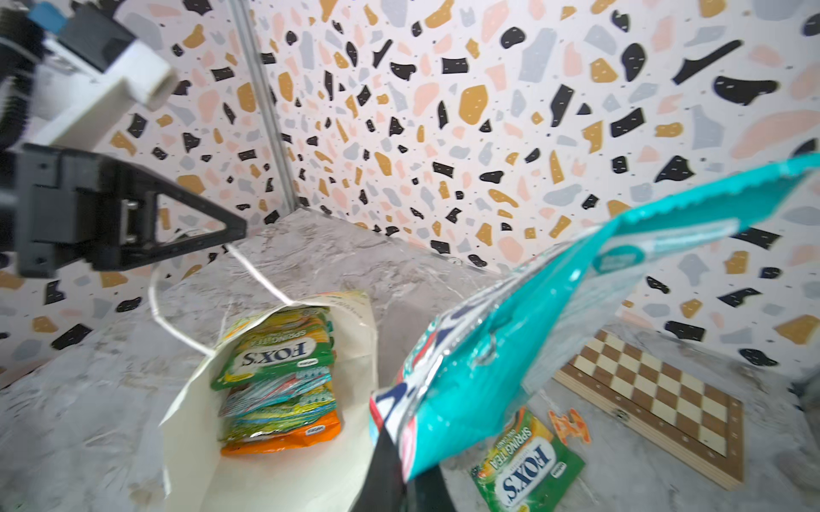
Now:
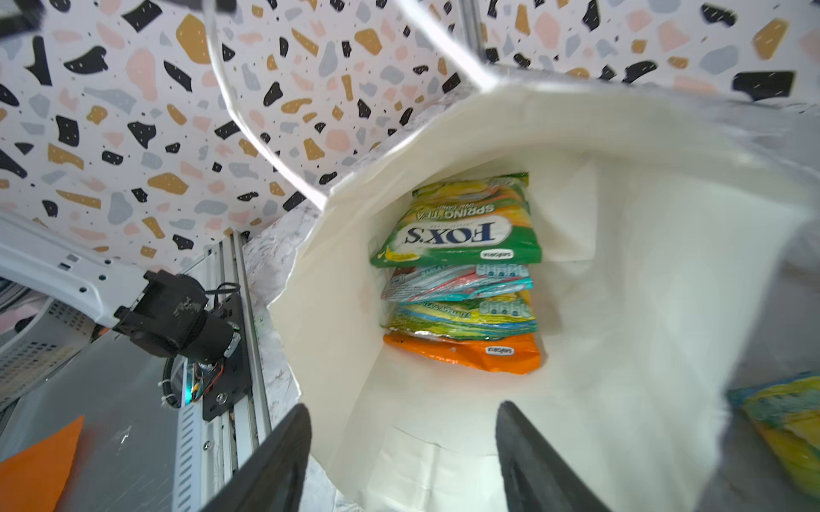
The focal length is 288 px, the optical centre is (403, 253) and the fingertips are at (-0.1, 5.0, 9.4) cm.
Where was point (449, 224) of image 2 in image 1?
[276, 347]
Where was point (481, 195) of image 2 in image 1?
[297, 323]
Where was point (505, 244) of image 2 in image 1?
[312, 355]
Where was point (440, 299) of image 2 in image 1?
[271, 403]
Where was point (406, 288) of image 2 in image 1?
[242, 401]
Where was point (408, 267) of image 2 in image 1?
[243, 385]
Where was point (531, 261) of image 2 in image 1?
[329, 363]
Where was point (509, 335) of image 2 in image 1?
[320, 415]
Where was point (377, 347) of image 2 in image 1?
[216, 460]
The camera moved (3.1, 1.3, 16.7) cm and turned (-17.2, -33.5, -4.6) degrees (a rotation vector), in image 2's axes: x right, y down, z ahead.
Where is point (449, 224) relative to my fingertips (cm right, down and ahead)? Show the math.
Same point in image 1: (276, 347)
Lens distortion: small, but non-square pixels can throw off triangulation
Depth ≈ 24.3 cm
Right of the camera = (x - centre x) × depth / focal length = (449 - 403) × 24.3 / 288 = 3.9 cm
Down from the camera = (y - centre y) × depth / focal length = (224 - 253) × 24.3 / 288 = -2.4 cm
Offset = (right, down, depth) - fingertips = (3.9, -2.4, 24.3) - (-0.1, 5.0, 9.4) = (4.0, -7.4, 14.9) cm
Between the fingers? no
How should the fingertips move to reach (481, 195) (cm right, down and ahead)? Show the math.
Same point in image 1: (297, 323)
Lens distortion: small, but non-square pixels can throw off triangulation
Depth ≈ 26.3 cm
Right of the camera ≈ 7.2 cm
Down from the camera ≈ -5.0 cm
Offset = (right, down, depth) - fingertips = (7.2, -5.0, 26.3) - (-0.1, 5.0, 9.4) = (7.3, -10.0, 16.9) cm
Between the fingers? no
